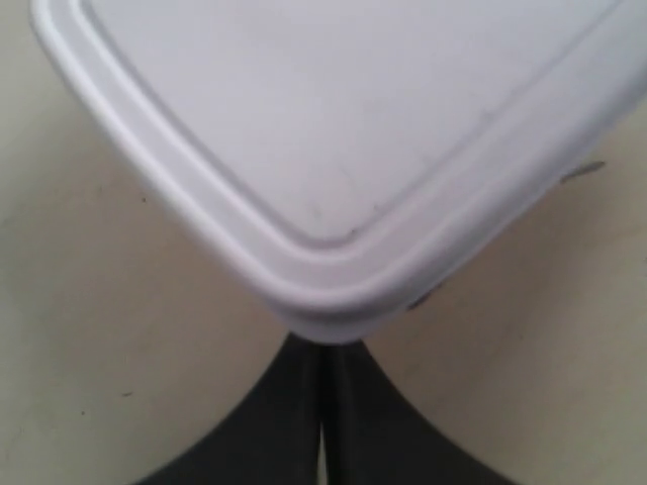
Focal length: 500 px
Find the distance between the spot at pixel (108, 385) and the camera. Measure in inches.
6.7 in.

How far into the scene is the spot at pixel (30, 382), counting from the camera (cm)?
17.5 cm.

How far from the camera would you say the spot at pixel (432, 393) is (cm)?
14.9 cm.

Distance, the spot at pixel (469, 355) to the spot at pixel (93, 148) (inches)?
6.0 in.

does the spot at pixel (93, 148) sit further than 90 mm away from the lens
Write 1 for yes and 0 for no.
1

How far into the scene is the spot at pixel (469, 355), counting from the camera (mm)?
150 mm.

